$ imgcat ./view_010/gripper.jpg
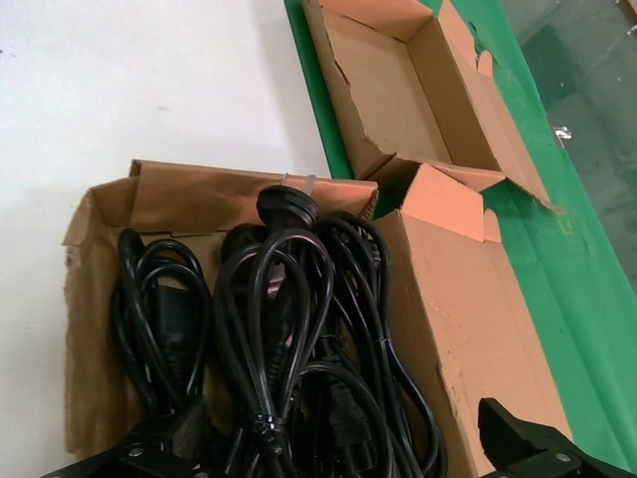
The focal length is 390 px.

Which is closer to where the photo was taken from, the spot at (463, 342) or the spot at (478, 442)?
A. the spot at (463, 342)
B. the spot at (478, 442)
B.

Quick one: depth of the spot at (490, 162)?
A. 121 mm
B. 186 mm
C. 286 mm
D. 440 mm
D.

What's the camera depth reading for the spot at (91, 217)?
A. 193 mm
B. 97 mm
A.

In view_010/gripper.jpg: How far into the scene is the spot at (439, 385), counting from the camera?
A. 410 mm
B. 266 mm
B.

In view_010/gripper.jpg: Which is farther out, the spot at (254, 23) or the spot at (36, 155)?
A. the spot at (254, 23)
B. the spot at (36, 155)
A.

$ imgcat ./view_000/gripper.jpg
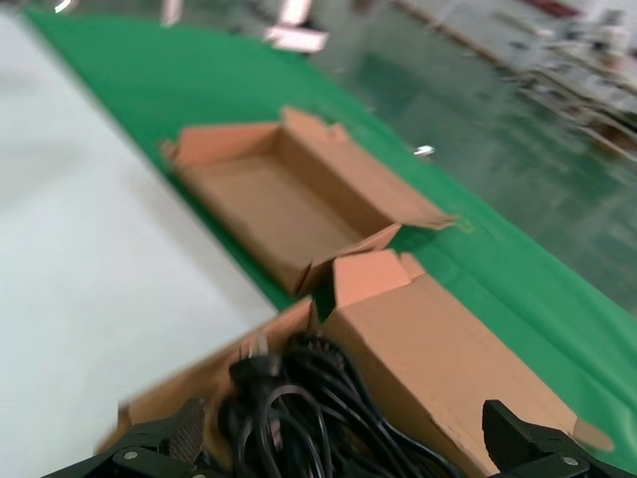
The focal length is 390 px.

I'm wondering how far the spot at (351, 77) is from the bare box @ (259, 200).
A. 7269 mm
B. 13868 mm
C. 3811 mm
C.

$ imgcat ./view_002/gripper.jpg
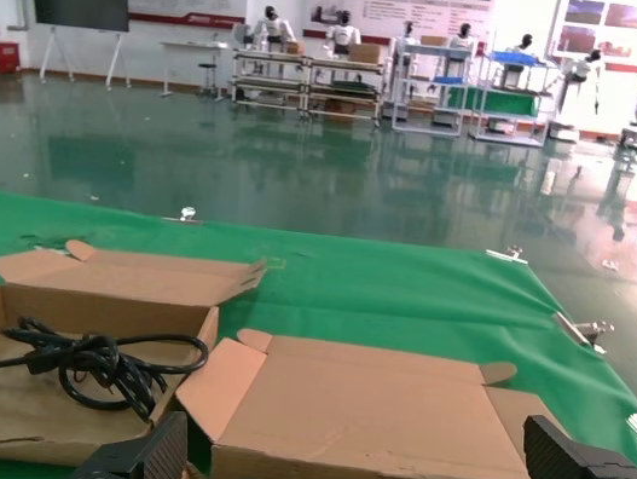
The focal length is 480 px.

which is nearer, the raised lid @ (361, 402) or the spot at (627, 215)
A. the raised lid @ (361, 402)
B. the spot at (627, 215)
A.

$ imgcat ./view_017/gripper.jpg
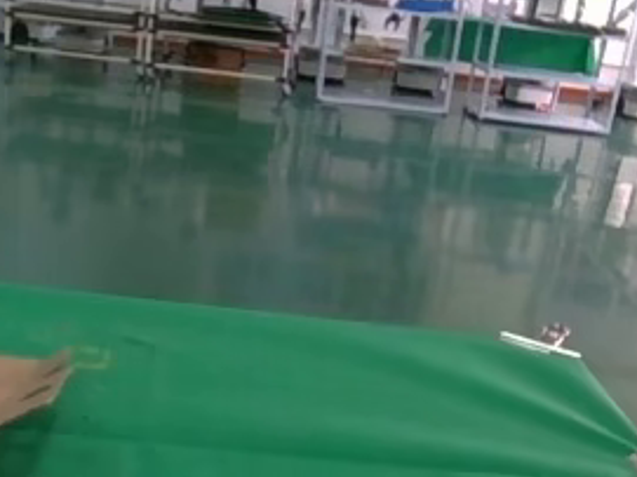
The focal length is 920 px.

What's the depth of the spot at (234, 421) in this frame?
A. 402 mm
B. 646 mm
B.

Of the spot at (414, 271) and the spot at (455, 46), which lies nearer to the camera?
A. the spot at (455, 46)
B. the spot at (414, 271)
B.

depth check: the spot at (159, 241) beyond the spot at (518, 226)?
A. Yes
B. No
B.

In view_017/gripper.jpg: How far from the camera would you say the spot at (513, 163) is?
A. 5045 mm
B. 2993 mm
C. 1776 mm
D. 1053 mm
A.

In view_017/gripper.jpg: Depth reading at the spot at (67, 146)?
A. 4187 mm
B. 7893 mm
A.

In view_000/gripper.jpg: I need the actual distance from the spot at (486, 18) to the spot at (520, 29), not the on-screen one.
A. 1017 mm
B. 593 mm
B.

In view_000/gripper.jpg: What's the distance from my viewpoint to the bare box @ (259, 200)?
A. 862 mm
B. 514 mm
B.

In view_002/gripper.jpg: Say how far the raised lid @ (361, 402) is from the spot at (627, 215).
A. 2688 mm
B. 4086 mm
B.

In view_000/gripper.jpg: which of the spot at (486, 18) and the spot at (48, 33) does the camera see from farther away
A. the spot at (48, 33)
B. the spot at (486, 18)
B.

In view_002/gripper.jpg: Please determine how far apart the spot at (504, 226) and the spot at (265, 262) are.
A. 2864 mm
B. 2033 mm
A.

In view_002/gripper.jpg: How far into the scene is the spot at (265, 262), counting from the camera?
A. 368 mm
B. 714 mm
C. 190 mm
B.

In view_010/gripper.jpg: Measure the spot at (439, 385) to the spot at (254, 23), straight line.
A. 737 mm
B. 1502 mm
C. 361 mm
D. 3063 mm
C.

